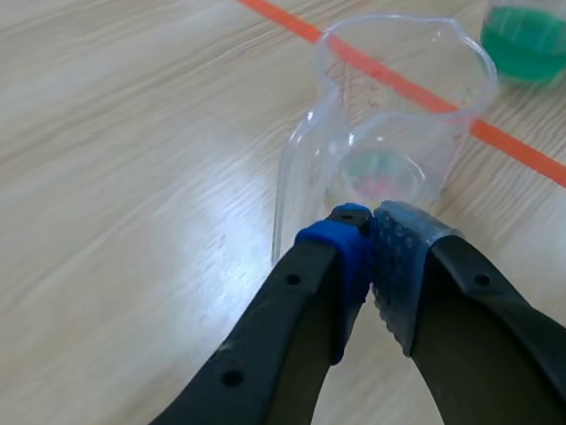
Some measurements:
What is the depth value of the point at (428, 85)? Tell me briefly.

The depth of the point at (428, 85) is 38.5cm.

Calculate the distance from the point at (302, 71) to the point at (35, 396). Answer in a sentence.

The vector from the point at (302, 71) to the point at (35, 396) has a length of 28.0cm.

At what distance from the camera does the point at (525, 54) appear? Tell me briefly.

The point at (525, 54) lies at roughly 35.9cm from the camera.

Where along the depth axis is the point at (35, 396), counting from the camera? Answer in a sentence.

The point at (35, 396) has a depth from the camera of 23.3cm.

Which of the two, the point at (162, 304) or the point at (41, 113), is further from the camera? Answer in a sentence.

Between the point at (41, 113) and the point at (162, 304), the one that lies farther from the camera is the point at (41, 113).

What is the distance between the camera and the point at (234, 0)? Tell me briefly.

The camera is separated from the point at (234, 0) by 46.1cm.

